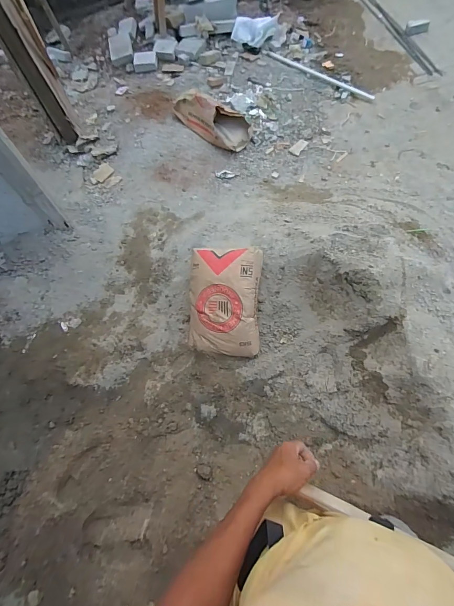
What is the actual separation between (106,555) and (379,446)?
123.4 cm

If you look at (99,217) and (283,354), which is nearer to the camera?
(283,354)

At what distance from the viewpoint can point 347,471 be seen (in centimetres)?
143.3

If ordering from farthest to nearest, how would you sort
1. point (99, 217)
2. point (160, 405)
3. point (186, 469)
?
1. point (99, 217)
2. point (160, 405)
3. point (186, 469)

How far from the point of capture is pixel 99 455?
1.686 m

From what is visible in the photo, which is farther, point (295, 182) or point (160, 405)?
point (295, 182)

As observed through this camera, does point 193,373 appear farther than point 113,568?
Yes

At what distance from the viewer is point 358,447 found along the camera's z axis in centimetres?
151.2

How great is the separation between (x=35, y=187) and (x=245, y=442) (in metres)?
1.793

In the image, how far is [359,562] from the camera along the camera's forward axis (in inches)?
13.91

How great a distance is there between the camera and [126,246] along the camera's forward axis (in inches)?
86.54

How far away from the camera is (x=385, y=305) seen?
4.674 ft

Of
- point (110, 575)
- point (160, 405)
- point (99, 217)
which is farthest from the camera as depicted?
point (99, 217)

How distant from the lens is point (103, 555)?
1.358 metres

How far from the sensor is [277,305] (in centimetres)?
181.4

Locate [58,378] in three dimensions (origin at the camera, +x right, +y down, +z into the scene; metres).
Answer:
(-0.972, 0.438, 1.917)

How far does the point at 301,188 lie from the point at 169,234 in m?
1.057

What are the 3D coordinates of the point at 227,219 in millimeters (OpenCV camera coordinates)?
(2, -548, 2185)

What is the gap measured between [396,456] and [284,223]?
4.292 ft

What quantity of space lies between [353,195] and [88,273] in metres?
1.829

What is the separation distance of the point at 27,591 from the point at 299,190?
108.56 inches

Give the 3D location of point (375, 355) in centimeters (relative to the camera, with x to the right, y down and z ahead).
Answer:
(68.6, 24.3, 153.0)

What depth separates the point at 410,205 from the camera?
7.083 ft
